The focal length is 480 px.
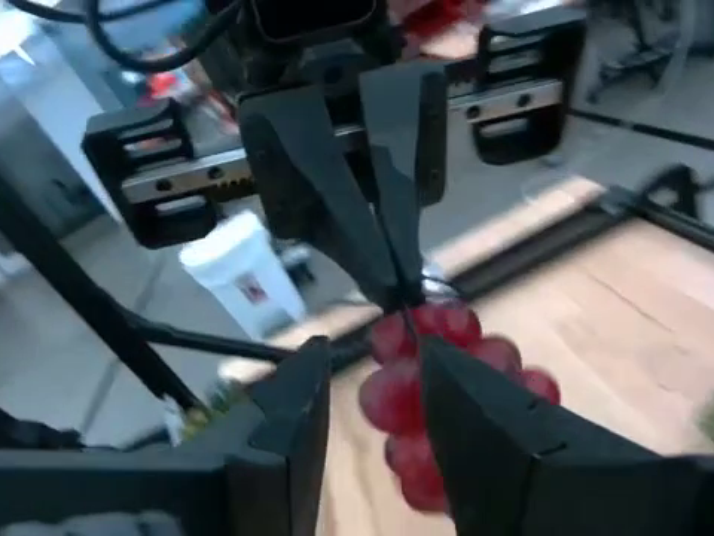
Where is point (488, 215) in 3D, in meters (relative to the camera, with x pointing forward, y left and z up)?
(2.563, -0.682, 0.276)

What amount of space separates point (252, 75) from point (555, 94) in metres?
0.12

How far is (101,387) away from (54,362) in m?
1.03

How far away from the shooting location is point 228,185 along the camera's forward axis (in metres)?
0.19

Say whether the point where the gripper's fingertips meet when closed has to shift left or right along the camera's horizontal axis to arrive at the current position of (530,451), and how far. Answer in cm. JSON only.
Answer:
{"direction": "right", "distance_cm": 1.7}

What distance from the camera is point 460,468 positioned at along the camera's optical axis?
8.1 cm

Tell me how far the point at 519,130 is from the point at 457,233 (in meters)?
2.41

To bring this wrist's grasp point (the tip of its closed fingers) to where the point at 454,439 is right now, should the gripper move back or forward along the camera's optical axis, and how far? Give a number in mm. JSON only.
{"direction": "back", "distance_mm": 27}

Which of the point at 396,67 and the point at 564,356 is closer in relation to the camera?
the point at 396,67

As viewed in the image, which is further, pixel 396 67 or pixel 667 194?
pixel 667 194

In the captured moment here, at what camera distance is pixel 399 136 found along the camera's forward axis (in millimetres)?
157

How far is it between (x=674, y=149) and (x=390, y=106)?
8.546 feet

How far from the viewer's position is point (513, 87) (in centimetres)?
19.0

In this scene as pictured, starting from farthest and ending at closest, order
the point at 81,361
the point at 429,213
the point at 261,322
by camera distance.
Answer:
the point at 81,361
the point at 429,213
the point at 261,322

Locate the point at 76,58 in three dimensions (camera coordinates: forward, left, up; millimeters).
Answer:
(4491, 2735, 2038)

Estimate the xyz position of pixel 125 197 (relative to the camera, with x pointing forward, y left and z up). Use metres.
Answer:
(0.178, 0.089, 0.027)

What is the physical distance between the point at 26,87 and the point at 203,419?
17.075 feet

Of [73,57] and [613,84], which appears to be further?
[73,57]

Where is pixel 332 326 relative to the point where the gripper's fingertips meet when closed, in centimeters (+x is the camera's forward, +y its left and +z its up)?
(71.9, 4.7, -8.2)

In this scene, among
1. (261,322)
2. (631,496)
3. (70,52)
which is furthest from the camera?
(70,52)

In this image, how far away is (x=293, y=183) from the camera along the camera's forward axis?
6.48 inches

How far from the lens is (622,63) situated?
3.00 metres

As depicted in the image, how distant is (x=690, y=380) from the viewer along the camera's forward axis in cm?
48.3

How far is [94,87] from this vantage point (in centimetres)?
463.1

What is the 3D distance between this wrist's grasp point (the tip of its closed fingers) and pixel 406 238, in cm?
4.0

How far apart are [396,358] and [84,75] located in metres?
5.54

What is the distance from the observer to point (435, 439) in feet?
0.31
